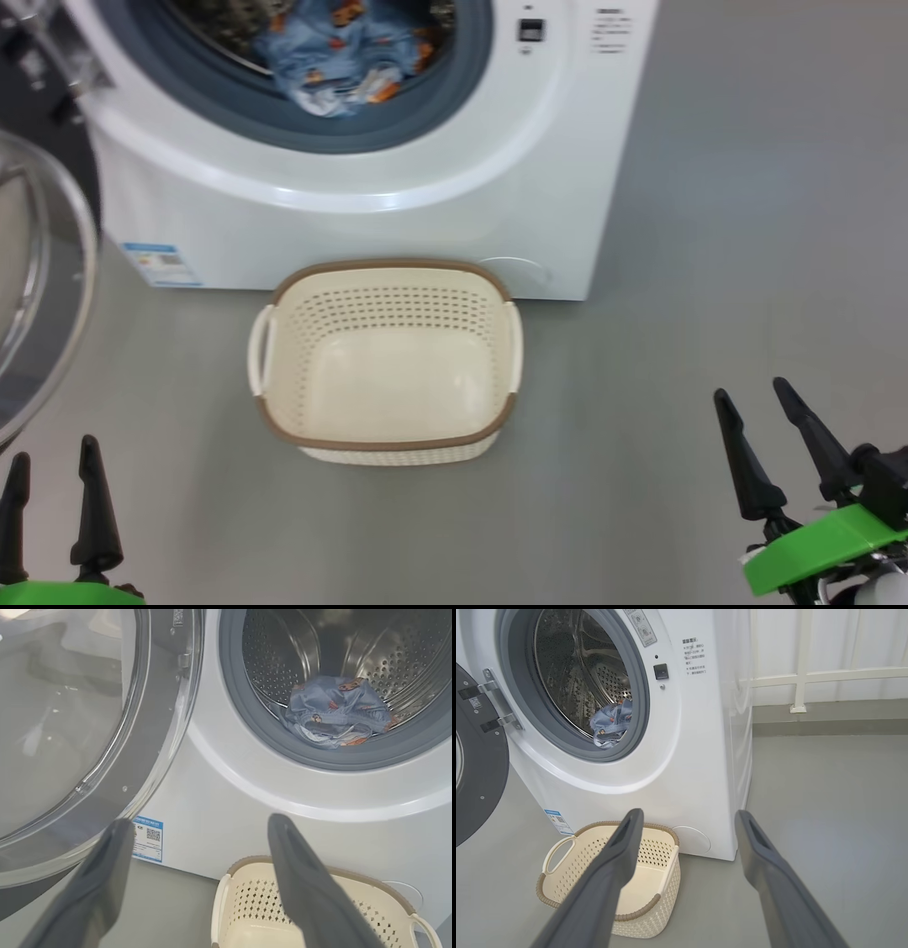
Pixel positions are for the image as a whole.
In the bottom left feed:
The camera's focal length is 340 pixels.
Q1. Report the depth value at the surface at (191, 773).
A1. 498 millimetres

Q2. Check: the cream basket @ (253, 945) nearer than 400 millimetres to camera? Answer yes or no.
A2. no

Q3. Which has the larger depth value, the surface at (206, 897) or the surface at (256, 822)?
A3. the surface at (206, 897)

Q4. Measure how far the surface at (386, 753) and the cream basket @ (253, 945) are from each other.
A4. 361 millimetres

